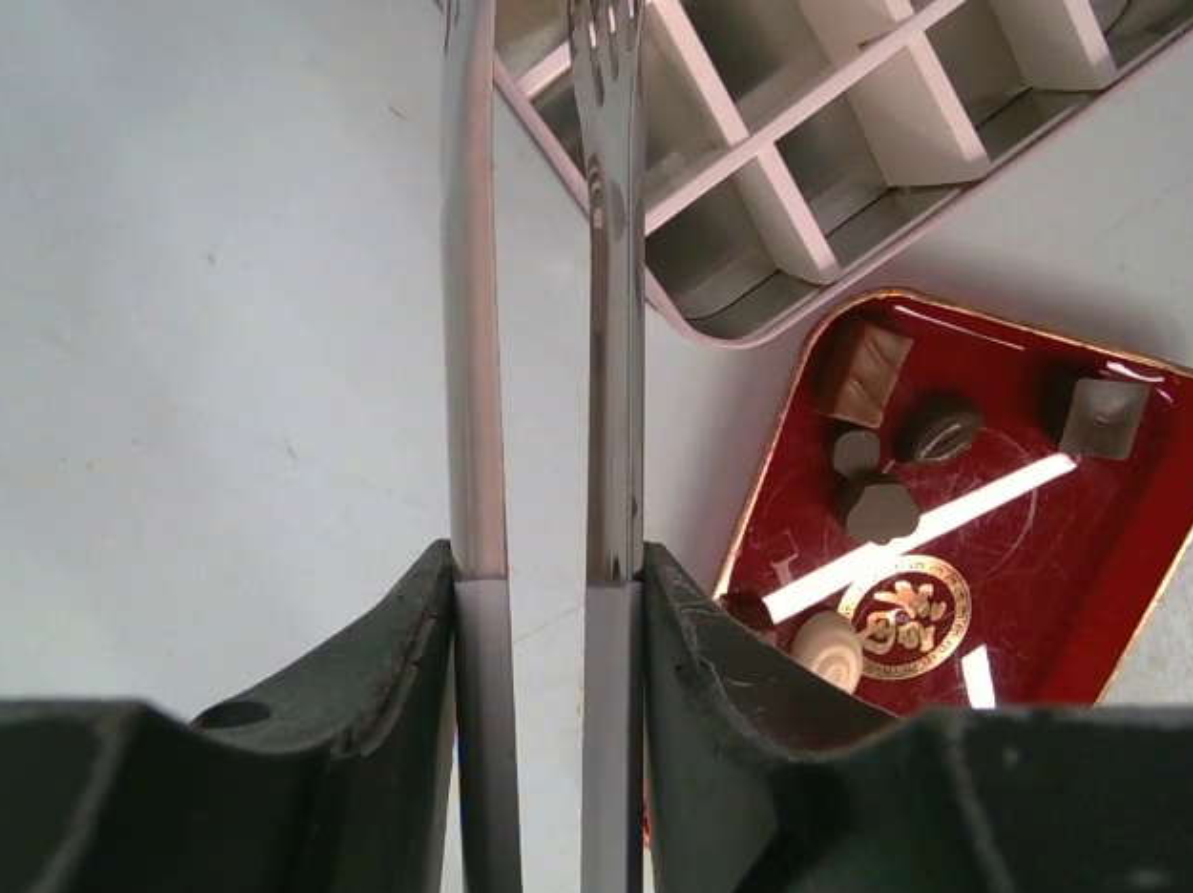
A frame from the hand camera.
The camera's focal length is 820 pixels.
<question>Set the gripper width for the round gold emblem: how wide is it, in centimeters? Answer in JSON.</question>
<answer>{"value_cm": 4.6}</answer>
<question>Measure the straight-line distance from the tray at (1045,571) to the round gold emblem at (905,605). Use centimeters. Answer in JSON.</question>
<answer>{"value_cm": 5.7}</answer>
